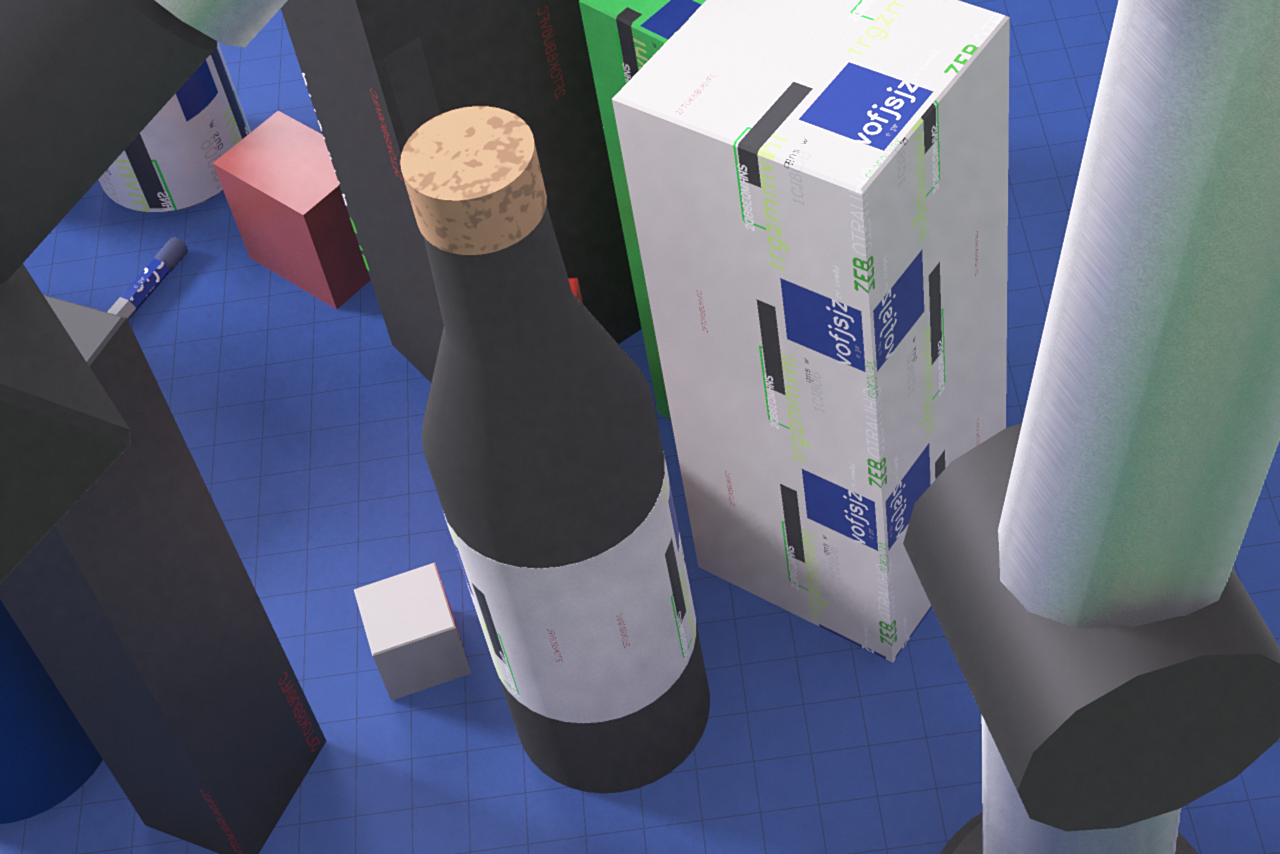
Q1. Is the box near x=824, y=283 or the block near x=293, y=209 the nearer one?
A1. The box.

Q2. How far off is the bottle near x=551, y=473 from whoever took this picture in inches? Round it.
A2. 20 in.

Q3. The spot at x=236, y=161: more than 60 in from the lens or not? (yes/no)
A3. No.

Q4. Report the depth value at the spot at x=1279, y=670. (Unit: inches) Round it.
A4. 16 in.

Q5. Quick one: depth of the spot at x=176, y=66 in inches? Round it.
A5. 12 in.

Q6. How far away from the viewer does the spot at x=855, y=517 sit in inches? Round it.
A6. 23 in.

